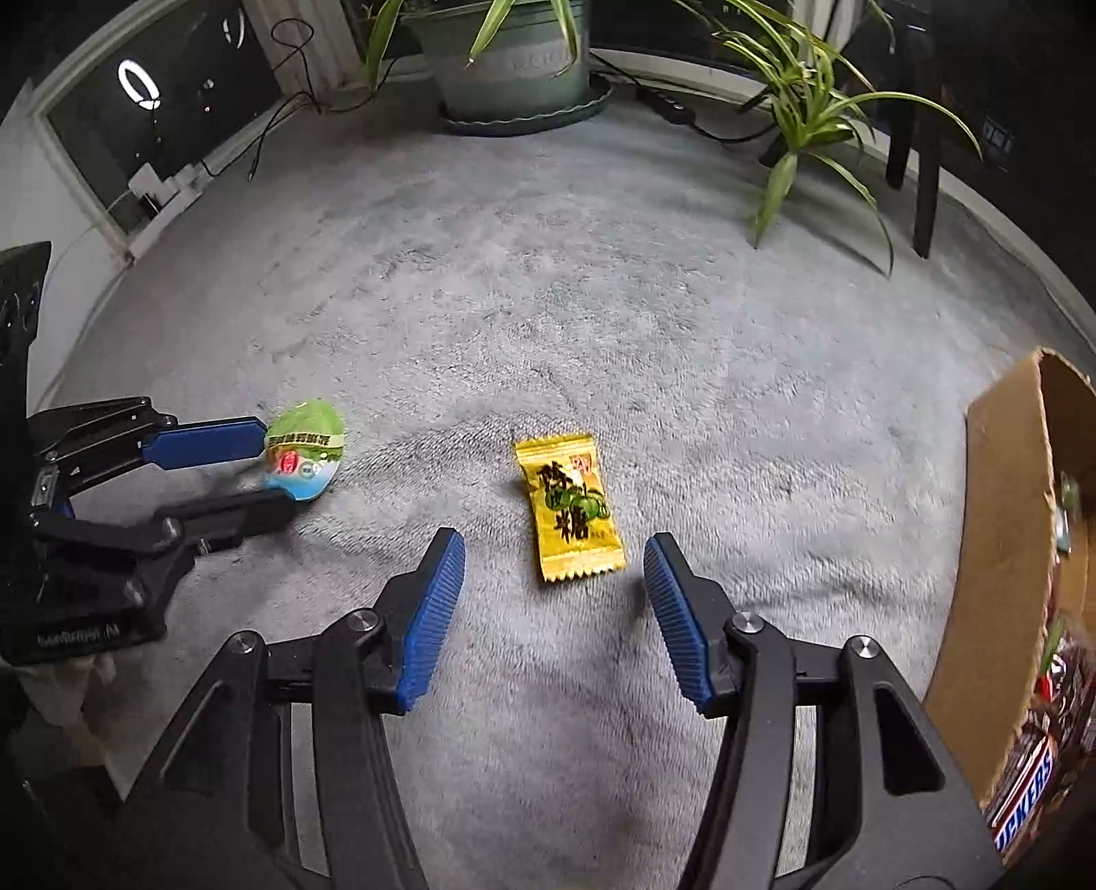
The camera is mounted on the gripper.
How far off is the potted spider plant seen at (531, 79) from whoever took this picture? The potted spider plant seen at (531, 79) sits about 22.4 centimetres away.
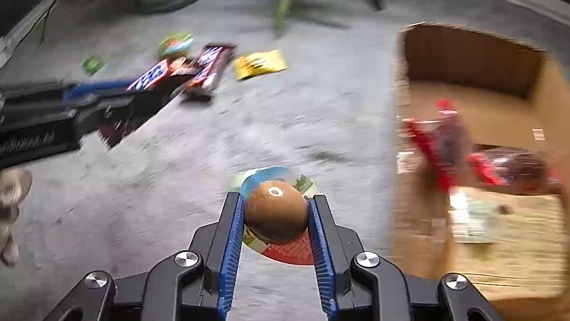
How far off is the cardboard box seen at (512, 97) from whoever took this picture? The cardboard box seen at (512, 97) sits about 23.6 centimetres away.
